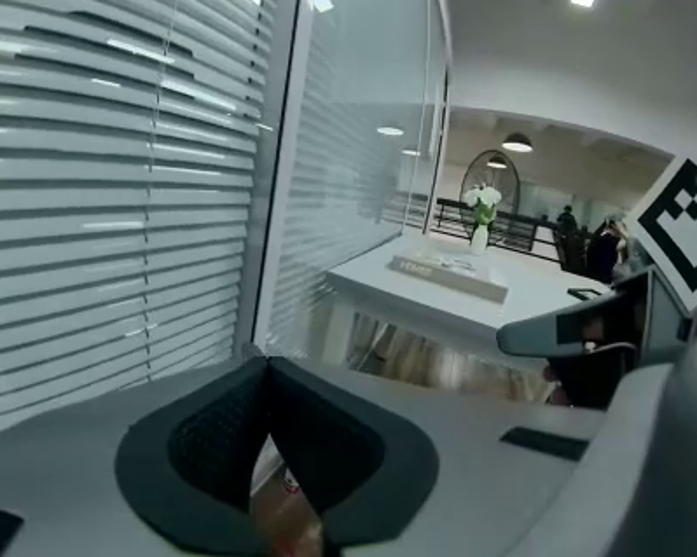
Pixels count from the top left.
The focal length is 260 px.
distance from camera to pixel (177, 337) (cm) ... 25.9
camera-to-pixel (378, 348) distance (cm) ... 158.9
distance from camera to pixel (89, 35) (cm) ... 7.4
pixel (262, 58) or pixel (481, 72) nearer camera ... pixel (262, 58)
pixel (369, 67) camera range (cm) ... 47.8
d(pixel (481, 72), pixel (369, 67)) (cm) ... 283.2
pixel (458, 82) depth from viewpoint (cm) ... 241.0
